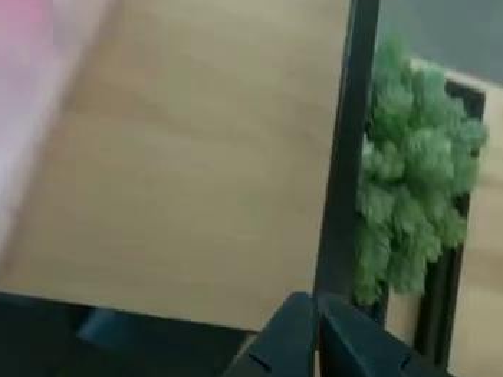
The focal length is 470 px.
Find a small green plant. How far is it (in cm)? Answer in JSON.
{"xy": [413, 163], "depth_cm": 23.8}
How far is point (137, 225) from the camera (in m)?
0.192
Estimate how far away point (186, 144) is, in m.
0.203
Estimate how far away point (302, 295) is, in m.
0.103
